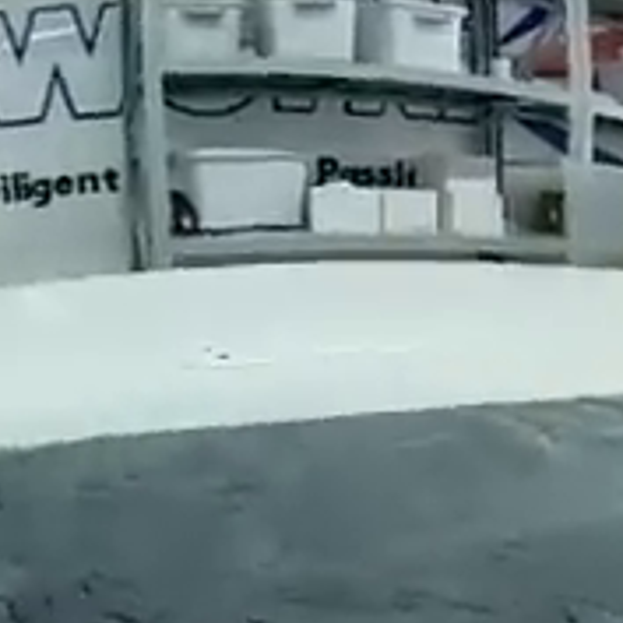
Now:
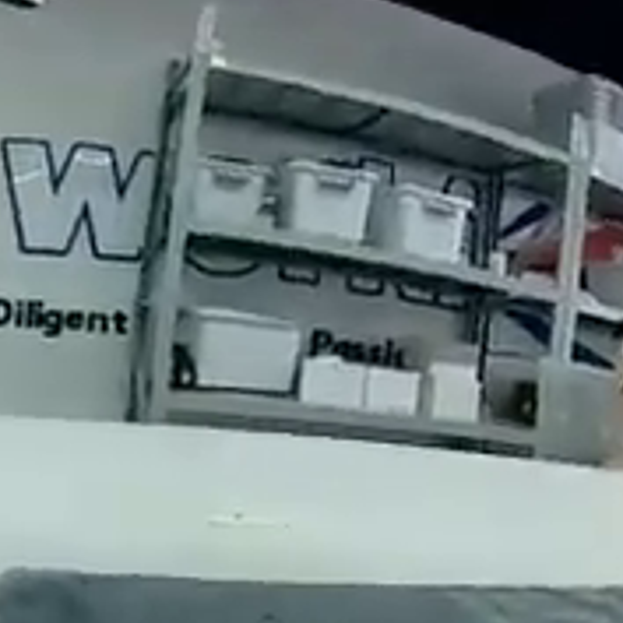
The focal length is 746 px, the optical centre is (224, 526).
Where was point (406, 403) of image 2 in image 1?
[426, 222]
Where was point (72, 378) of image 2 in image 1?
[69, 242]
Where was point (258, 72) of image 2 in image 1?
out of view
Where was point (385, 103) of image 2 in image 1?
out of view
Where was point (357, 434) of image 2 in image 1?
[376, 259]
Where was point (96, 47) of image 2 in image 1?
out of view
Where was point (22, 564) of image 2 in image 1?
out of view
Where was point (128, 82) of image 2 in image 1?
out of view
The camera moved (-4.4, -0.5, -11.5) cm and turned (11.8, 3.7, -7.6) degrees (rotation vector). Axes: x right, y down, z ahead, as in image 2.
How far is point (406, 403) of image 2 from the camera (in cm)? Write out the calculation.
Same point in image 1: (426, 222)
Lens distortion: too large to triangulate
Depth ≈ 282.2 cm
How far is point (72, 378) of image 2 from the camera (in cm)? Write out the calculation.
Same point in image 1: (69, 242)
Lens distortion: too large to triangulate
Depth ≈ 281.8 cm
